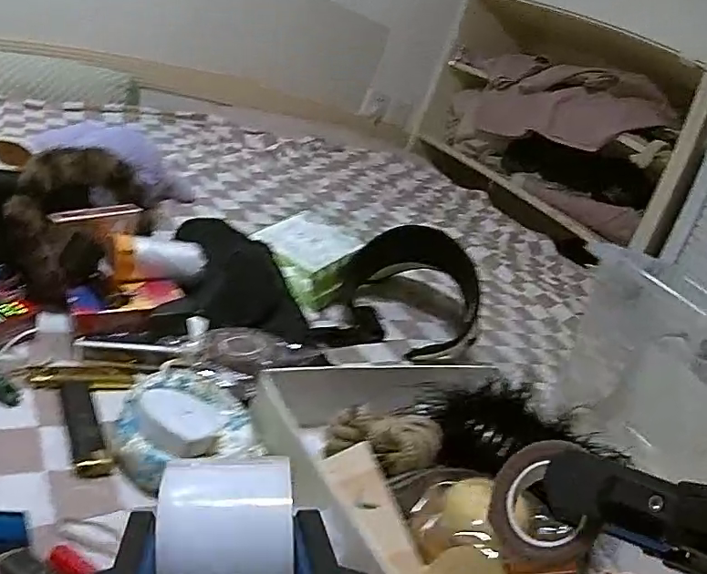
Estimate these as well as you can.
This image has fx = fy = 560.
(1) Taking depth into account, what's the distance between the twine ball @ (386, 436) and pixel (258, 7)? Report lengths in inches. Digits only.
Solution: 48.7
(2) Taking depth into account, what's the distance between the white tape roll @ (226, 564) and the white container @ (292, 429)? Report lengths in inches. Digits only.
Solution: 8.8
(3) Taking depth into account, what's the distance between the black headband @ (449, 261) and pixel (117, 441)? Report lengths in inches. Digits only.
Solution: 17.7
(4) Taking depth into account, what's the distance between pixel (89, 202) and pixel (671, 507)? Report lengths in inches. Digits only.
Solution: 18.5
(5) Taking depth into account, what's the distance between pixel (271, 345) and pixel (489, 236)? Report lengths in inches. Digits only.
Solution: 35.9
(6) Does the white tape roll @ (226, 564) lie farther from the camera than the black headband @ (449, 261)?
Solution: No.
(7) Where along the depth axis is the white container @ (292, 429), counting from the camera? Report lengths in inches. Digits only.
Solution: 12.6
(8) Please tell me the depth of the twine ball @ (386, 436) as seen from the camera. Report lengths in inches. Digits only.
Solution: 14.2
